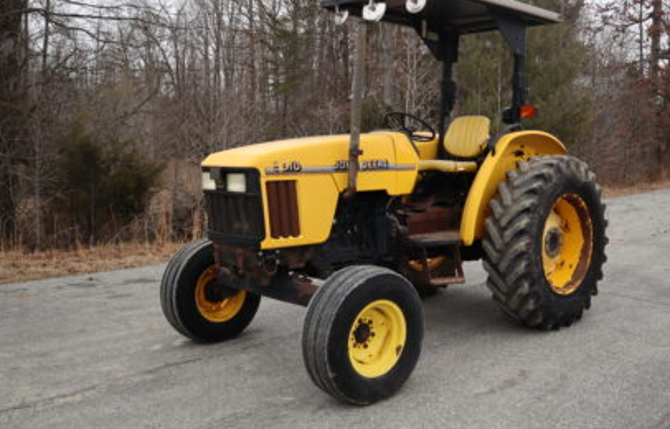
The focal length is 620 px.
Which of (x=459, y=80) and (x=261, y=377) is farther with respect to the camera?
(x=459, y=80)

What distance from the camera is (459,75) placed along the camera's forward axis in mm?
13153

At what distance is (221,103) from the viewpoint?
38.6ft

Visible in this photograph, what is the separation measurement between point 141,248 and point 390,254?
508 centimetres

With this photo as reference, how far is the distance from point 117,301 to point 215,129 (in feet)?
19.8

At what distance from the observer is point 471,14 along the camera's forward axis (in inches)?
176

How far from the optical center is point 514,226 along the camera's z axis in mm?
4065

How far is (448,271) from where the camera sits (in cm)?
442

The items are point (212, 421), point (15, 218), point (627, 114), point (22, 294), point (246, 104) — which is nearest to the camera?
point (212, 421)

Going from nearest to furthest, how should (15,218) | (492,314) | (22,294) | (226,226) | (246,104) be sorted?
(226,226), (492,314), (22,294), (15,218), (246,104)

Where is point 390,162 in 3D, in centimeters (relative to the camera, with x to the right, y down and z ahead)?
(35, -33, 394)

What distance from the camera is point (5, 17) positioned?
9548mm

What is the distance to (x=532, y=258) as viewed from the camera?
13.3 ft

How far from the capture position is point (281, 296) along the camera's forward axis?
12.1 feet

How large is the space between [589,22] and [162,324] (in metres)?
20.1

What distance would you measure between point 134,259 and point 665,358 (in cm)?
574

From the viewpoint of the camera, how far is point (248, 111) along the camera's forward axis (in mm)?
12616

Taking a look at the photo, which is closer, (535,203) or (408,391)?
(408,391)

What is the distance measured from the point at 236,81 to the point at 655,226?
900cm

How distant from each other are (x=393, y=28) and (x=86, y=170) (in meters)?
8.06

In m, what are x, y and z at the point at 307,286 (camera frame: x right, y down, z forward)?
(-0.15, 0.42, 3.67)

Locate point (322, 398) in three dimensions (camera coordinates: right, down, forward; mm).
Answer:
(-61, 975, 3382)
